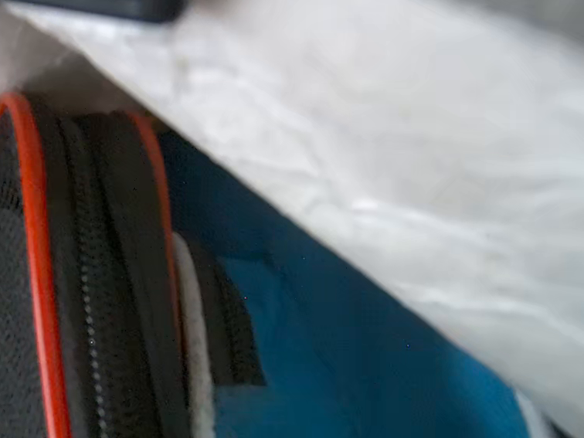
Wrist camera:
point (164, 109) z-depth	66 mm.
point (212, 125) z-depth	64 mm.
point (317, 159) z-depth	63 mm.
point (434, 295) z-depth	72 mm.
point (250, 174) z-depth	68 mm.
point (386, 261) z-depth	71 mm.
